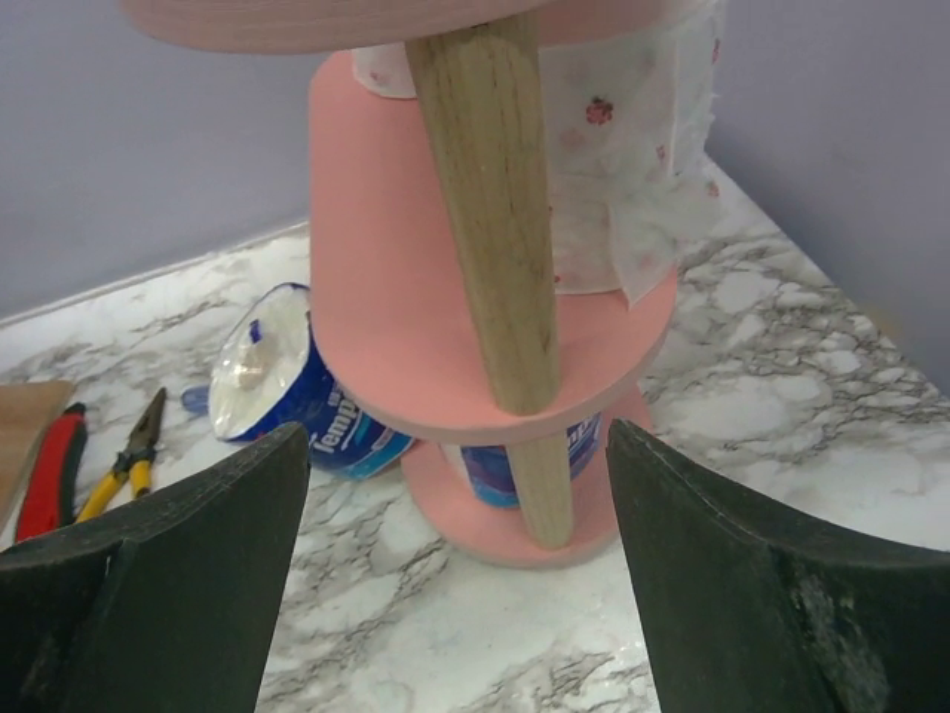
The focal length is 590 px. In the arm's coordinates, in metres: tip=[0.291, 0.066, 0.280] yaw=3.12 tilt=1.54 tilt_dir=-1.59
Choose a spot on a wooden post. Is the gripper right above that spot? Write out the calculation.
Wooden post: pixel (477, 77)
Where the gripper would land: (546, 659)
Offset right in the picture ~ 0.019 m (measured in the arm's xy plane; from this camera angle, the point appears left of the landing spot)
Offset up in the picture ~ 0.045 m
Picture right, in the arm's axes = (cos(yaw), sin(yaw)) = (cos(3.12), sin(3.12)) = (-1.000, 0.022)
Picture up, in the arm's axes = (-sin(yaw), cos(yaw)) = (-0.022, -1.000)
Move = offset right * picture right + offset up * picture up = 0.019 * (-1.000, 0.022) + 0.045 * (-0.022, -1.000) = (-0.020, -0.045) m
Goal = tip + move = (0.291, 0.066) + (-0.020, -0.045) = (0.271, 0.021) m
Distance to move = sqrt((-0.020)**2 + (-0.045)**2) = 0.049 m
Lined up (within 0.02 m)? 0.049 >= 0.02, so no
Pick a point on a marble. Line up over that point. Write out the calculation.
Marble: pixel (777, 385)
Where the gripper would land: (546, 659)
Offset right in the picture ~ 0.191 m
Offset up in the picture ~ 0.180 m
Picture right, in the arm's axes = (cos(yaw), sin(yaw)) = (cos(3.12), sin(3.12)) = (-1.000, 0.022)
Picture up, in the arm's axes = (-sin(yaw), cos(yaw)) = (-0.022, -1.000)
Move = offset right * picture right + offset up * picture up = 0.191 * (-1.000, 0.022) + 0.180 * (-0.022, -1.000) = (-0.195, -0.176) m
Goal = tip + move = (0.291, 0.066) + (-0.195, -0.176) = (0.096, -0.110) m
Distance to move = sqrt((-0.195)**2 + (-0.176)**2) = 0.263 m
Lined up before the move (within 0.02 m)? 0.263 >= 0.02, so no
